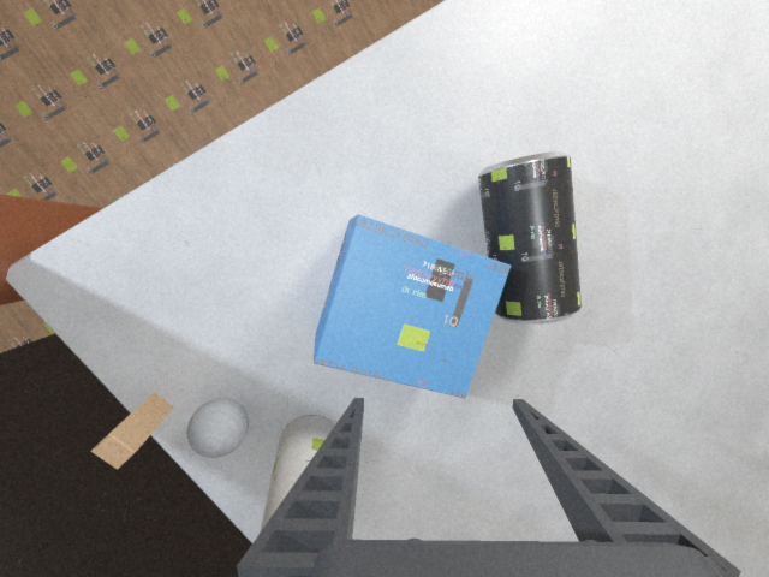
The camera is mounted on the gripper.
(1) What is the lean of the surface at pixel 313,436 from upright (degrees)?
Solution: 0 deg
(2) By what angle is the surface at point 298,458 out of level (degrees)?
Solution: 90 deg
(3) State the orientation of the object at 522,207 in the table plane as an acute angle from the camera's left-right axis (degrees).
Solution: 80 deg
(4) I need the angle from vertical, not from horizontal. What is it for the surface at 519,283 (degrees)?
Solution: 41 deg
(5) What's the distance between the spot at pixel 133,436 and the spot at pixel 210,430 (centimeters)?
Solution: 5 centimetres
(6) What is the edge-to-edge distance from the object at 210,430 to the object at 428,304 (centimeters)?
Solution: 8 centimetres
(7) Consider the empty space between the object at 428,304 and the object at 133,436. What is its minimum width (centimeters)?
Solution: 13 centimetres
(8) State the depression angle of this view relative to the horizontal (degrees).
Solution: 77 deg
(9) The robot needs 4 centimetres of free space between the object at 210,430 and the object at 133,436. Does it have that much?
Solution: no
